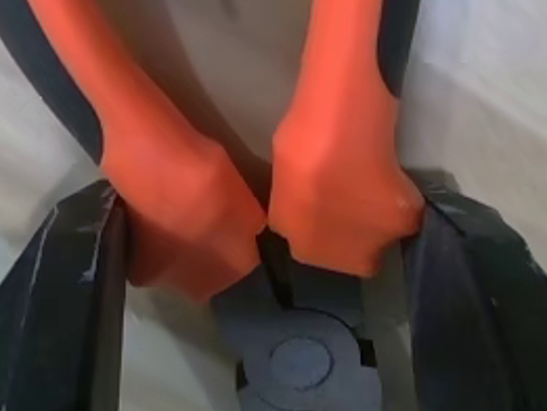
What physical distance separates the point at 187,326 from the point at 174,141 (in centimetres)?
4.2

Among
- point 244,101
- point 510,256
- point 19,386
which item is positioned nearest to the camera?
point 19,386

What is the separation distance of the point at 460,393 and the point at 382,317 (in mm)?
37

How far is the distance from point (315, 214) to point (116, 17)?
0.134 ft

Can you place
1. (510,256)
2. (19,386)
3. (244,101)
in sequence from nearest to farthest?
(19,386) → (510,256) → (244,101)

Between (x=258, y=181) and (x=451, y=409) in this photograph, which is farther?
(x=258, y=181)

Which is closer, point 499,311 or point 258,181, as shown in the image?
point 499,311

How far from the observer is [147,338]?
0.137 m

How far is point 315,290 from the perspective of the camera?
11.8cm

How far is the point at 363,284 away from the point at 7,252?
0.058 m

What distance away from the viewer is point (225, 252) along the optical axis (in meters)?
0.111

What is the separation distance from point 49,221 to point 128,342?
40 millimetres

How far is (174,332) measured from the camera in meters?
0.136

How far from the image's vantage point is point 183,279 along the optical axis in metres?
0.115

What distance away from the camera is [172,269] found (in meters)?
0.113

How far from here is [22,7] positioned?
3.72 inches

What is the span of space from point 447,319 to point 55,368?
0.156ft

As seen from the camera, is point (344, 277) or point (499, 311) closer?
point (499, 311)

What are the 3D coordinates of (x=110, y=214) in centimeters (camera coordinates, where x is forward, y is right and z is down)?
(10.5, -2.1, 0.1)

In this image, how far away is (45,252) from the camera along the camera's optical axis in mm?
96

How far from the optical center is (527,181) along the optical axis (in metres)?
0.134

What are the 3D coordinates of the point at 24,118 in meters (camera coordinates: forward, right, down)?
(0.127, -0.039, -0.013)

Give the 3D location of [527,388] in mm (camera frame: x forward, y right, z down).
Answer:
(83, 24, 17)
